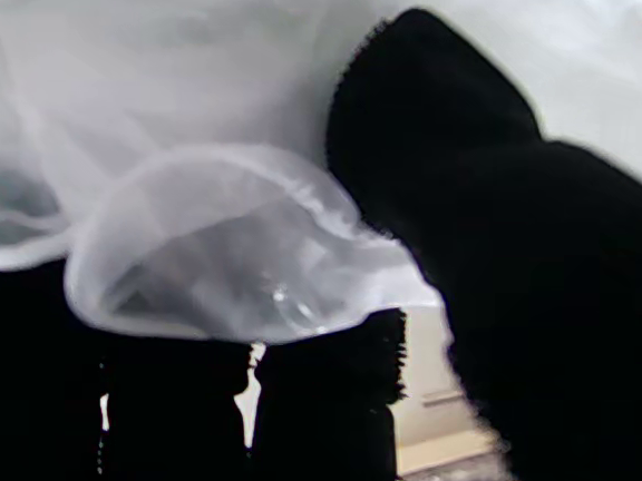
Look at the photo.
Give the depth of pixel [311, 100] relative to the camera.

I'd say 0.093 metres.

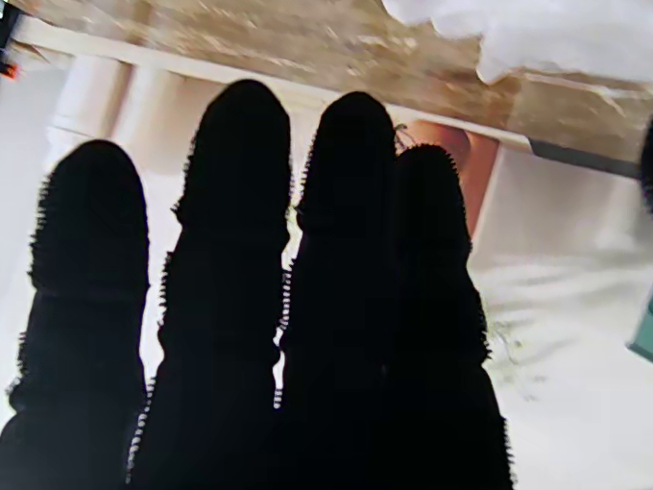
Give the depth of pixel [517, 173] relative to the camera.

I'd say 0.574 metres.

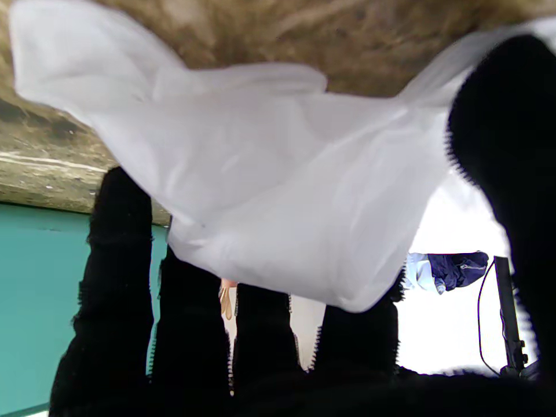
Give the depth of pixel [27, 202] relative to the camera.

I'd say 0.228 metres.

